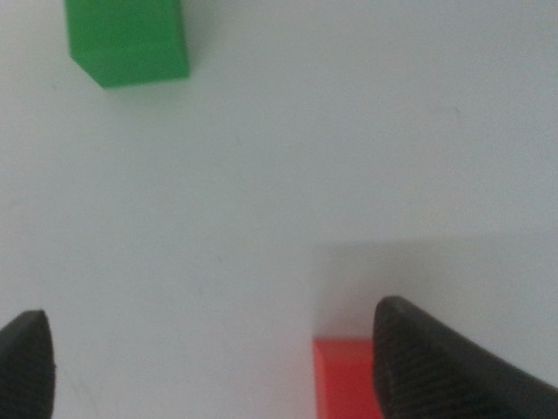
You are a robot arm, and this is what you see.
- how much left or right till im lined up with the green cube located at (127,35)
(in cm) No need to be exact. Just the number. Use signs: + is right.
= -4
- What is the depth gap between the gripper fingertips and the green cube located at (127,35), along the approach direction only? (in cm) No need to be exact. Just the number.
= 16
